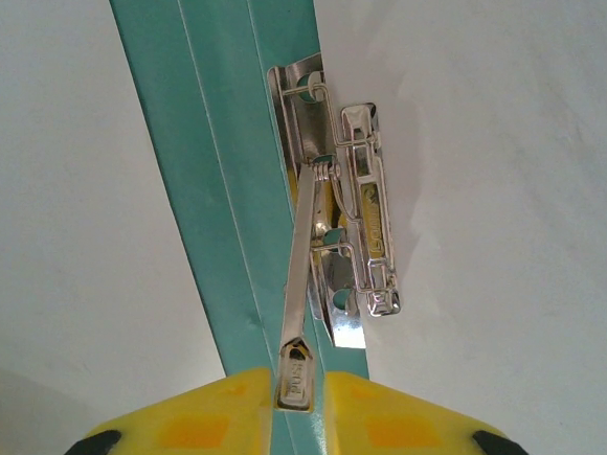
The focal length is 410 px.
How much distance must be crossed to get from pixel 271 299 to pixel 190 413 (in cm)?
7.8

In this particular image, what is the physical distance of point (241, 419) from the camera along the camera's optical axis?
0.07 meters

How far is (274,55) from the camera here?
0.393 feet

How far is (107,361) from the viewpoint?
0.538 feet

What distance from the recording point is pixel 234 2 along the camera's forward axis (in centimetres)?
11.6

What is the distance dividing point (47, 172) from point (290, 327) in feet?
0.34

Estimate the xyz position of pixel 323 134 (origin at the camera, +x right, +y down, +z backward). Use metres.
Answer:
(0.006, -0.028, -0.125)

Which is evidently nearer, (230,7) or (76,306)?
(230,7)

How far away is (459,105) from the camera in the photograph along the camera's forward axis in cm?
12.1

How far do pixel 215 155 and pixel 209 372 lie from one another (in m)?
0.09

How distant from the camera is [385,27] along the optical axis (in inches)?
4.58

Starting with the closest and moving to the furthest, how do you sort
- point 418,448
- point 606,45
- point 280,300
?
point 418,448 → point 606,45 → point 280,300

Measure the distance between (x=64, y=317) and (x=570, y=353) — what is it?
0.620ft

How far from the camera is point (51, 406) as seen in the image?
0.17 m

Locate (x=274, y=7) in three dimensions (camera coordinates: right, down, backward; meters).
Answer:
(-0.008, -0.062, -0.116)

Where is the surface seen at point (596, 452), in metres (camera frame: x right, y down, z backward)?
(0.112, 0.086, -0.158)

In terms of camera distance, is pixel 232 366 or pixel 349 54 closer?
pixel 349 54

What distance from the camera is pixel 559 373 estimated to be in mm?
148

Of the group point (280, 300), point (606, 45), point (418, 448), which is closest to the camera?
point (418, 448)

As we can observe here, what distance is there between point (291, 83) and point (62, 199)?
9.0 centimetres

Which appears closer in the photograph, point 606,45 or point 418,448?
point 418,448

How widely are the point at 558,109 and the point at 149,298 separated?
0.15 metres

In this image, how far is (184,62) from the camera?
12.3 cm
